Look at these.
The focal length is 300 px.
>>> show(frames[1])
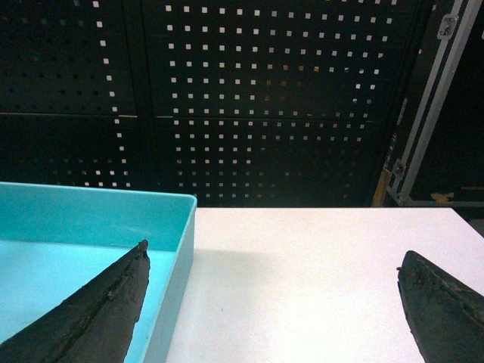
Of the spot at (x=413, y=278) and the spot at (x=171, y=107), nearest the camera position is the spot at (x=413, y=278).
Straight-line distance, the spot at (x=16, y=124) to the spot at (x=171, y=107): 383 mm.
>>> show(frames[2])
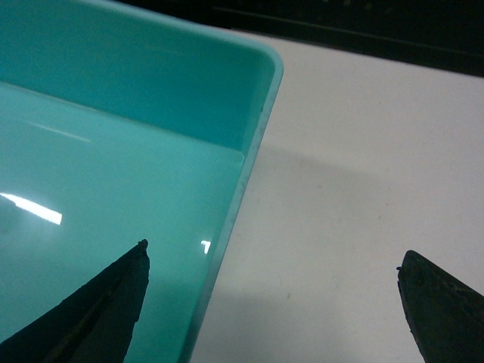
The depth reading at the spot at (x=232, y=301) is 195 mm.
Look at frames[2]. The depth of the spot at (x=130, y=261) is 88 mm.
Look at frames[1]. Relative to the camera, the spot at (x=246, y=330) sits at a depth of 356 mm.
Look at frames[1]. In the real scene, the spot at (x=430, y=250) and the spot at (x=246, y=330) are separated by 335 mm, point to point.
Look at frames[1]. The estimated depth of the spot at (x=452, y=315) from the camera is 77 mm.
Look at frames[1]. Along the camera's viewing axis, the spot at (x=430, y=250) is 491 mm out.
